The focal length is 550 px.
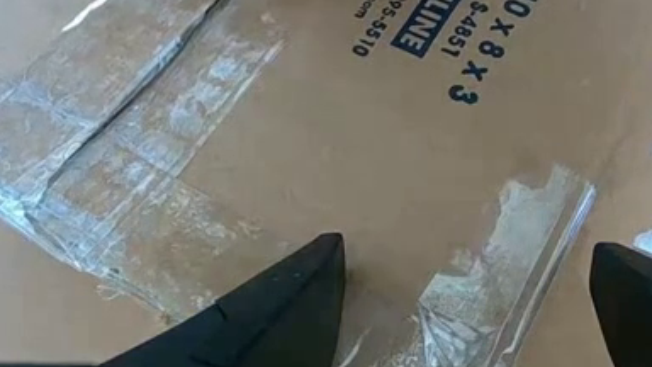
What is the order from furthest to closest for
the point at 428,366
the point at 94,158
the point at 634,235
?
the point at 634,235
the point at 94,158
the point at 428,366

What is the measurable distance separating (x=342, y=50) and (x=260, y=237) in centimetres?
5.0

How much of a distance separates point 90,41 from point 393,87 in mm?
78

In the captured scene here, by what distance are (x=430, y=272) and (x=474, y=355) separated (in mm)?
18

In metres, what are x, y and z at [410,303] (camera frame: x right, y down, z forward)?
(0.017, 0.024, 0.108)

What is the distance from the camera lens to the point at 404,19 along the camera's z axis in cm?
13.6

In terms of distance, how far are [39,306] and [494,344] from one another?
17.6cm

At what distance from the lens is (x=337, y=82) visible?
0.132 metres

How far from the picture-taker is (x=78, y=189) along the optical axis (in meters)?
0.131

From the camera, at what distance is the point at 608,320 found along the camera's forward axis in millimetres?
92

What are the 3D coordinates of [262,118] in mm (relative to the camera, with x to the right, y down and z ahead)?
(-14, -15, 132)

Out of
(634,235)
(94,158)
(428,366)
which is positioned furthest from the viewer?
(634,235)

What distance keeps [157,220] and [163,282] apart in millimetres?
14

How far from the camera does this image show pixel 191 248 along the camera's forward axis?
0.394ft

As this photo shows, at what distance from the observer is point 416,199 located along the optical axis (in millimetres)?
117

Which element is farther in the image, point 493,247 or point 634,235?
point 634,235

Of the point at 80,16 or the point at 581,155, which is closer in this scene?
the point at 581,155

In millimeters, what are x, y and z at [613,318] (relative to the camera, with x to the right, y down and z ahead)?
(50, 24, 90)

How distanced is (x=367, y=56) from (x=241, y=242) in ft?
0.174

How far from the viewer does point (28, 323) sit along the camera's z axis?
213mm

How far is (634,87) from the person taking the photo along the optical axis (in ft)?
0.386

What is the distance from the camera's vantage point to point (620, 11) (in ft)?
0.412

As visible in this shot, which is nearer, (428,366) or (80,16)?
(428,366)
